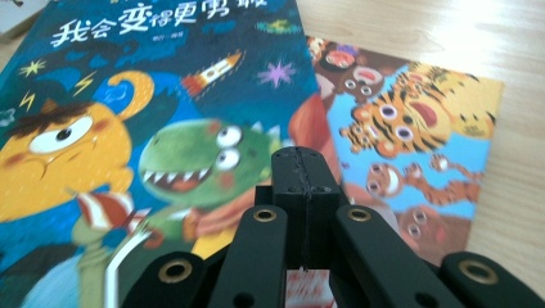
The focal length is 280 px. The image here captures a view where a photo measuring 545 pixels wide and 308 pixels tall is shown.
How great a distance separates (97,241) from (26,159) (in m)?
0.07

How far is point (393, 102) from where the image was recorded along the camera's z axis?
0.498 ft

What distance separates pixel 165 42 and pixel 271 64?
82 millimetres

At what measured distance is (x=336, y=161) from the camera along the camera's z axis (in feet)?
0.42

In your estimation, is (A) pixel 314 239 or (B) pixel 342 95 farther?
(B) pixel 342 95

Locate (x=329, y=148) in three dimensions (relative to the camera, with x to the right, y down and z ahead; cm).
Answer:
(2.7, -0.3, 13.2)

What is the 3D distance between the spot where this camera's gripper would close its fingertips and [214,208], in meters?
0.04

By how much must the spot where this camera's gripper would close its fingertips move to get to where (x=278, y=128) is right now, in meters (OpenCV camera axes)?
(-0.006, -0.019, 0.029)

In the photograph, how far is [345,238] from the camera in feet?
0.21

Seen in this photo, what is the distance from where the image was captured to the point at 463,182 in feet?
0.40

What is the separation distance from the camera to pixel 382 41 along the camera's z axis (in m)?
0.21

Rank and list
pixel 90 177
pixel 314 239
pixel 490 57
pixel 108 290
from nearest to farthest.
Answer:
pixel 314 239
pixel 108 290
pixel 90 177
pixel 490 57

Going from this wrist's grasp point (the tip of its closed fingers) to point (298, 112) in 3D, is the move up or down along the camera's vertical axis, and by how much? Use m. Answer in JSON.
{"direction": "up", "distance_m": 0.028}

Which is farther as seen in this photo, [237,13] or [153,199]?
[237,13]

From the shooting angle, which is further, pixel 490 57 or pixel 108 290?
pixel 490 57

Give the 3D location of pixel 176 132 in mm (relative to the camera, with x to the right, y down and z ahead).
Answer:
(-50, -11, 148)

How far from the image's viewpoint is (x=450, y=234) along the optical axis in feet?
0.37

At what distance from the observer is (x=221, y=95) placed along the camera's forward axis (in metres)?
0.16

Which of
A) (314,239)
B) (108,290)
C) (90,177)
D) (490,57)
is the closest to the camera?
(314,239)

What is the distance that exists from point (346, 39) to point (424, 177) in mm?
137

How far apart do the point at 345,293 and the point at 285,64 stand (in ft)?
0.44

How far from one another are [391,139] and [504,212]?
0.06m

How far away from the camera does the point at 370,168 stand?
132mm

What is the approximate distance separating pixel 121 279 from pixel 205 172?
5.4 centimetres

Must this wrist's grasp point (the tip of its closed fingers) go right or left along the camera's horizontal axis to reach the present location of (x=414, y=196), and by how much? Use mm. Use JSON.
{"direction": "right", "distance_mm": 54}

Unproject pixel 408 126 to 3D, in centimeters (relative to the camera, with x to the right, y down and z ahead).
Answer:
(7.0, -1.4, 14.2)

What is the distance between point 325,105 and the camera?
0.16 meters
